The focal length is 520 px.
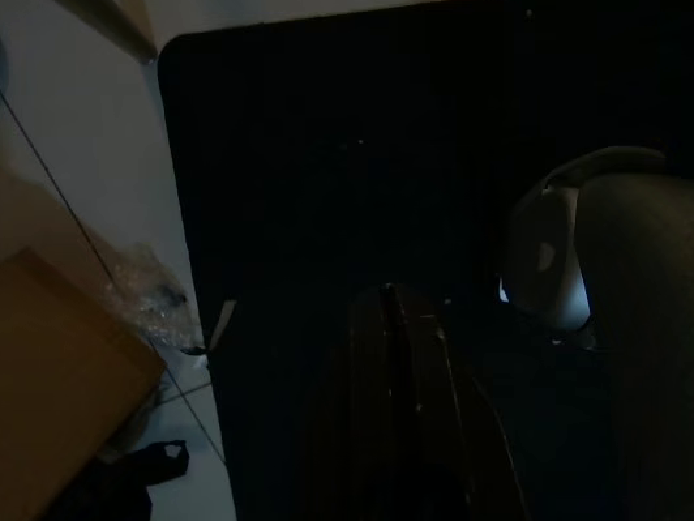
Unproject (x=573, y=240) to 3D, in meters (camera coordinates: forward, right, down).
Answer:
(0.283, 0.124, -0.011)

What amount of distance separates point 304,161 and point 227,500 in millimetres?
542

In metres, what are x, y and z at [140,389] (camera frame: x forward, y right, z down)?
(0.694, -0.275, 0.172)

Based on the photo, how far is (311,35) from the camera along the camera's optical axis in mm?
606

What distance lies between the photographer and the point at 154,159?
0.669m

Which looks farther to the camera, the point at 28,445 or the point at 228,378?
the point at 228,378

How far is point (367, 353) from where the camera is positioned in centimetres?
8.0

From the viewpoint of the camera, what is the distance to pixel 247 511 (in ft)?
2.676

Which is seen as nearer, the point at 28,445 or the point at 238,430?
the point at 28,445

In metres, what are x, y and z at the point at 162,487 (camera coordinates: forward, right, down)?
(0.827, -0.292, 0.359)

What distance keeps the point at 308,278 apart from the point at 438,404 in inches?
23.96

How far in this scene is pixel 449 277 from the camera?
2.122 feet

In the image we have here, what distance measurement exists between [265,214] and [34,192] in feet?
1.104

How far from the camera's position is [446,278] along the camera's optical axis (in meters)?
0.648

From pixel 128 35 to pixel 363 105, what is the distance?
27.0cm

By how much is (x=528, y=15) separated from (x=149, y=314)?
0.616 meters

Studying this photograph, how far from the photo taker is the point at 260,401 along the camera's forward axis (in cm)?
74.7

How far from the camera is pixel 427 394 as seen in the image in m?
0.074

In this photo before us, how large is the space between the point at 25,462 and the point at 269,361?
0.300 metres

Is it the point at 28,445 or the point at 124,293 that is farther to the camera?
the point at 124,293

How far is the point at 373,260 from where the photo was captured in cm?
65.7
